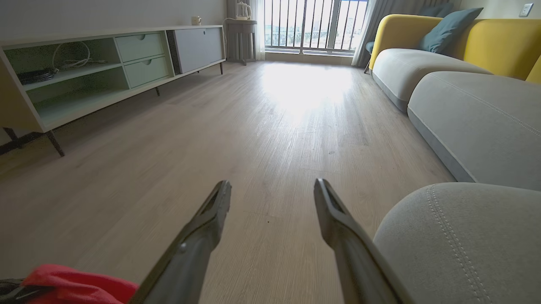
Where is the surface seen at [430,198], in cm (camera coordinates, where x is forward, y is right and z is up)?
(31.8, 25.0, -7.3)

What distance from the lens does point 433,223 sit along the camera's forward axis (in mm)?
284

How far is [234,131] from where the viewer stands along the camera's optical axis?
1234 millimetres

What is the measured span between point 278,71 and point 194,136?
1.877m

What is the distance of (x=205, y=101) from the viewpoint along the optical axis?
1691 mm

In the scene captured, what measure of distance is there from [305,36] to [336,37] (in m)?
0.487

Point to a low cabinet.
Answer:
(105, 68)

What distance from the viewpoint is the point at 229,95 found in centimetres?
183.4

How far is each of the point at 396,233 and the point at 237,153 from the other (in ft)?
2.627

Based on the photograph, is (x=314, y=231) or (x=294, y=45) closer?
(x=314, y=231)

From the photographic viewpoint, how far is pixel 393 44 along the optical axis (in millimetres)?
2187

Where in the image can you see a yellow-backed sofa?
[490,38]

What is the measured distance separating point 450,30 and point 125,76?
8.155ft

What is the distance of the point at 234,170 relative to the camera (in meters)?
0.916

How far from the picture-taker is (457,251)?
23.6 centimetres

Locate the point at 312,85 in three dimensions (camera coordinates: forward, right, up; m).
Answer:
(2.143, 0.445, 0.676)

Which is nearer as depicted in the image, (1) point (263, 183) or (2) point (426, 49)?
(1) point (263, 183)

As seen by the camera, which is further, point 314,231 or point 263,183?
point 263,183

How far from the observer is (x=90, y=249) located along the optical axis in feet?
1.938

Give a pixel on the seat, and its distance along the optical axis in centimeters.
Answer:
(464,240), 24.0 centimeters
